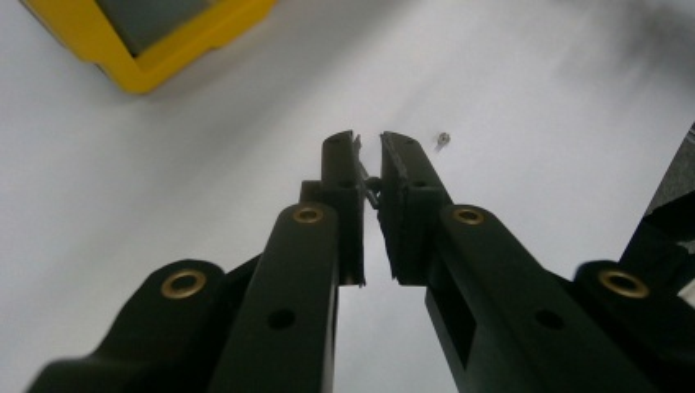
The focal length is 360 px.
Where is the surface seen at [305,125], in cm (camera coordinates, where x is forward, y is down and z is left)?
(27.4, -5.5, 3.2)

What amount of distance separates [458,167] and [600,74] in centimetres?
18.9

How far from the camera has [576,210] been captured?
291 mm

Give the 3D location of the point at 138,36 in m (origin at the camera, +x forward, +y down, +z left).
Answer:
(0.228, -0.104, 0.135)

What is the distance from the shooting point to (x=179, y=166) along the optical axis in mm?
251

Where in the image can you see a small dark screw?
(369, 185)

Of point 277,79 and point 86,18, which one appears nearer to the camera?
point 86,18

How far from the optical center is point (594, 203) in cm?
29.6

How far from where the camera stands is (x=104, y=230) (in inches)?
9.10

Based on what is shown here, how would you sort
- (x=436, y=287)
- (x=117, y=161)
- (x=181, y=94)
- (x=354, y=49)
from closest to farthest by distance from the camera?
1. (x=436, y=287)
2. (x=117, y=161)
3. (x=181, y=94)
4. (x=354, y=49)

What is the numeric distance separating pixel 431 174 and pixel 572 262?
0.811ft

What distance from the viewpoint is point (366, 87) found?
29.1 centimetres

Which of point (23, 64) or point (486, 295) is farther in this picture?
point (23, 64)

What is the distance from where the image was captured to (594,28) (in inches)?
13.98

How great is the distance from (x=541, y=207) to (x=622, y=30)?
0.754 ft

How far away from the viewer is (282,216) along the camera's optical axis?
0.264 ft

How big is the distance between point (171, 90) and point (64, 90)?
7.2 centimetres

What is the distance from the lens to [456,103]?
30.1cm
